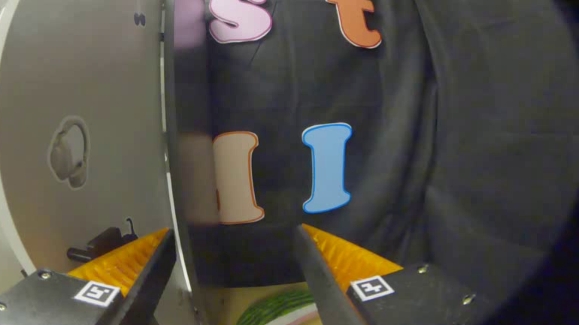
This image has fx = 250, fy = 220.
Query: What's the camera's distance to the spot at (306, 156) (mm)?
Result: I'd estimate 722 mm.
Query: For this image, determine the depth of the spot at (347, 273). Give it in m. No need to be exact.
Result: Maybe 0.10 m.
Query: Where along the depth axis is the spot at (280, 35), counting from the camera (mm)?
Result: It's roughly 633 mm from the lens.
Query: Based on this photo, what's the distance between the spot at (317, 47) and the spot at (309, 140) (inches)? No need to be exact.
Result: Estimated: 13 in.
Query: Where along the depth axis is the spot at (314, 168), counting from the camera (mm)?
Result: About 736 mm from the camera.
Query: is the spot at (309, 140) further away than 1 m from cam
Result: nope
